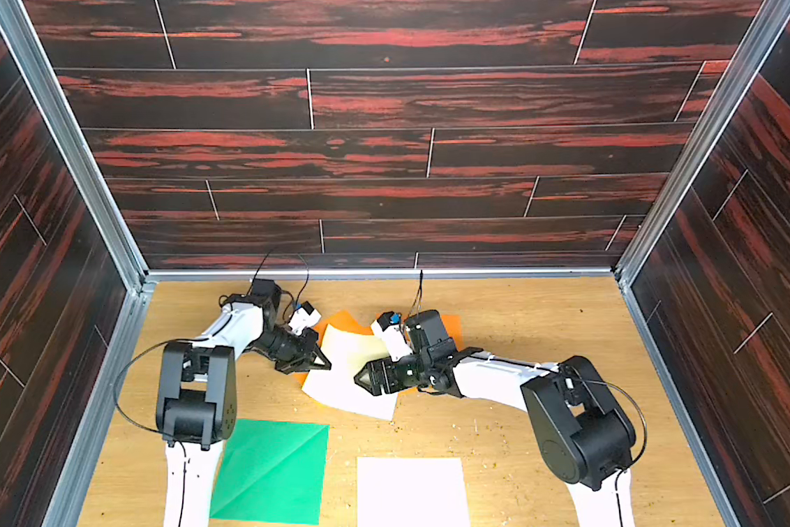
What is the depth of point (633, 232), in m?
1.177
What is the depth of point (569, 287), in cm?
121.9
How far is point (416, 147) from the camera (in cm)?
98.6
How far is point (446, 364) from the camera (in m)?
0.799
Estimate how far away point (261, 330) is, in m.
0.856
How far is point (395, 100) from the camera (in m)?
0.912
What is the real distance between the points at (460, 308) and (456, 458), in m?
0.368
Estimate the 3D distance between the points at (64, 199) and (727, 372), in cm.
126.8
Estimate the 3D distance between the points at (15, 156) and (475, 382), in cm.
81.9
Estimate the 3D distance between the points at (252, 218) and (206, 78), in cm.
30.9
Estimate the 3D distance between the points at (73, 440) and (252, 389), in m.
0.362
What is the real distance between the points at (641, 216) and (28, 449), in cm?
130.5
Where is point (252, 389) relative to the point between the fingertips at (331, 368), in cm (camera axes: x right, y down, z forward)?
-16.1, 4.2, -2.1
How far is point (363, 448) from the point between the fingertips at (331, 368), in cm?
18.8
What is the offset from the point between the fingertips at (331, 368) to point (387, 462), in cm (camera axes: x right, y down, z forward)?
10.8, 16.3, -12.2
